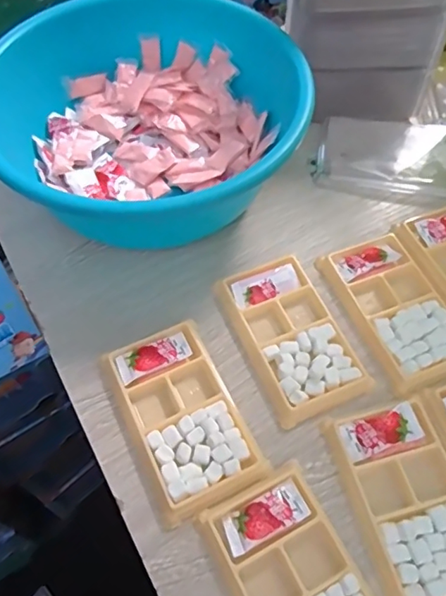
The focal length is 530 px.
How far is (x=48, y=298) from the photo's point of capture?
46.2 cm

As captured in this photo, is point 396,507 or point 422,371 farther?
point 422,371

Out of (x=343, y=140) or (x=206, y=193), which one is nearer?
(x=206, y=193)

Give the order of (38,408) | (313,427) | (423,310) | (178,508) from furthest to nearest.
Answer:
1. (38,408)
2. (423,310)
3. (313,427)
4. (178,508)

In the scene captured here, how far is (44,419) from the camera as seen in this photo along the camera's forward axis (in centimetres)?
67.7

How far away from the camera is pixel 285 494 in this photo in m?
0.366

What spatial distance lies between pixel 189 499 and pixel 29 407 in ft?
1.138

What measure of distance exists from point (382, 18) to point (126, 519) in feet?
1.561

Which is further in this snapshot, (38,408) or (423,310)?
(38,408)

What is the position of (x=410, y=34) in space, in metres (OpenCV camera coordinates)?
(0.177, -0.248, 0.500)

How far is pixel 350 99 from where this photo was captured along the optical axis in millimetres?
573

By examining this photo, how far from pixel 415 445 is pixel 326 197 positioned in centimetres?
25.3

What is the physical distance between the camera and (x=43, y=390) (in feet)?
2.065

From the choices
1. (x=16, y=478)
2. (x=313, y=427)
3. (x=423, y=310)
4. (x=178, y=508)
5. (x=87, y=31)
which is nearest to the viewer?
(x=178, y=508)

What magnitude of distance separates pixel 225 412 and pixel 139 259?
17.0 centimetres

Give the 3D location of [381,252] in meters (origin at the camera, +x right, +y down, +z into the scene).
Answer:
(0.140, -0.040, 0.469)

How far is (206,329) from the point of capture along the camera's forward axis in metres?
0.446

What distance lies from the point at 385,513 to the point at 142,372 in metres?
0.199

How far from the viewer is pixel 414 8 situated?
1.578 ft

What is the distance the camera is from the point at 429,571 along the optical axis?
0.338 meters

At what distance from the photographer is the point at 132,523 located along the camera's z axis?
14.35 inches

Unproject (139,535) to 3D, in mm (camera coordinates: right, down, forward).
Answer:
(-56, 159, 360)

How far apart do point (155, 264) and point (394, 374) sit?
0.735ft
